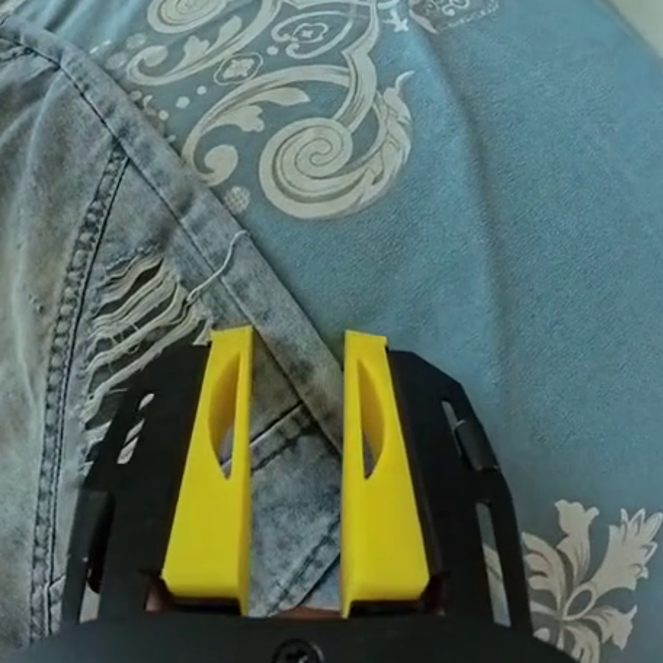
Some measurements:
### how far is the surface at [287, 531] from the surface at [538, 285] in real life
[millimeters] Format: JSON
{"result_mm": 151}

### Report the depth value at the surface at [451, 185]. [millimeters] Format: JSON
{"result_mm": 178}

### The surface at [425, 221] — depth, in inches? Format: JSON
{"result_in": 6.9}

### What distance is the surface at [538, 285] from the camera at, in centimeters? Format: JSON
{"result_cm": 17.2}

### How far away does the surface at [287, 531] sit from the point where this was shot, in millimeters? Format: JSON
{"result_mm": 154}

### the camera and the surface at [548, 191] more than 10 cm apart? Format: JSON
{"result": true}

